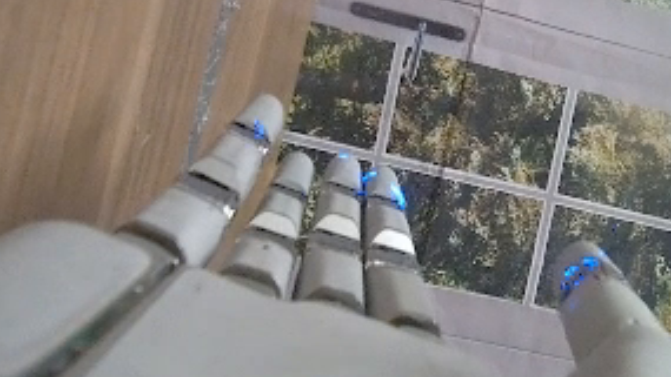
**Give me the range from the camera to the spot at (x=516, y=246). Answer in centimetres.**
57.4cm

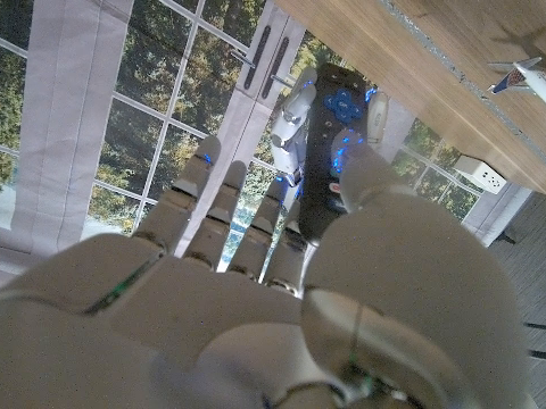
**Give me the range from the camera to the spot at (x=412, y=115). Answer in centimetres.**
72.6cm

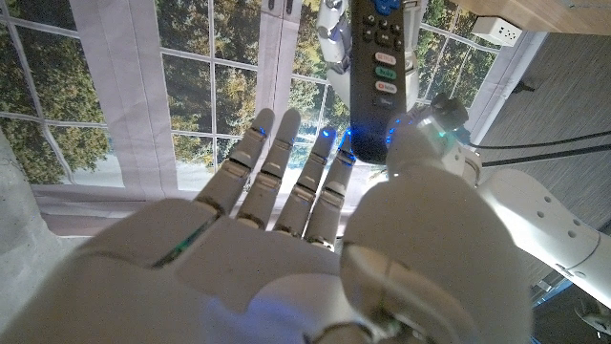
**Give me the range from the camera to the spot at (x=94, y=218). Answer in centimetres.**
70.2cm

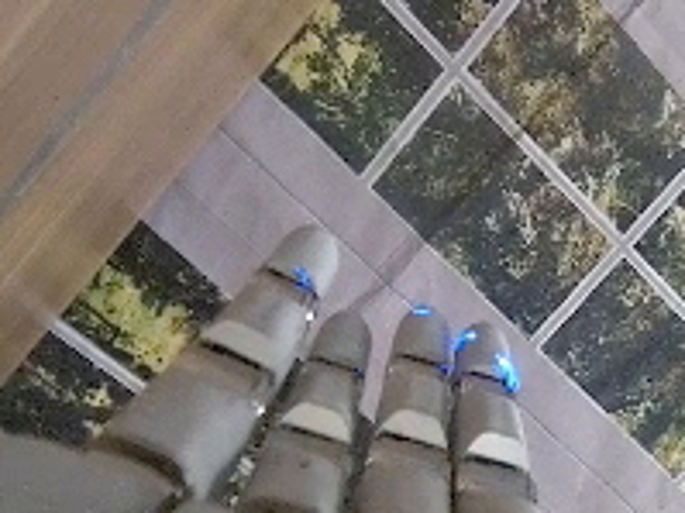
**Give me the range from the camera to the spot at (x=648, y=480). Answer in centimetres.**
69.3cm

